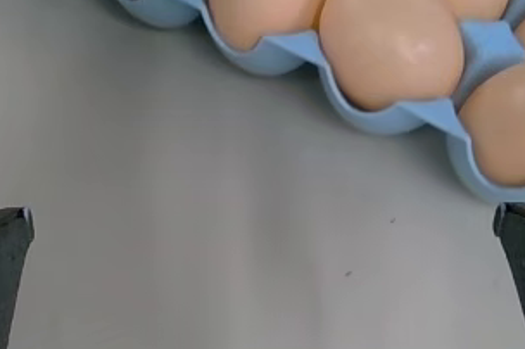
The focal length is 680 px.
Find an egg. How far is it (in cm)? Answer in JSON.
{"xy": [391, 40], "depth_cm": 20.7}
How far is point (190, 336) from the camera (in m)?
0.183
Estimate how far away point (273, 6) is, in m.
0.220
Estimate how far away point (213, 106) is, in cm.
24.7
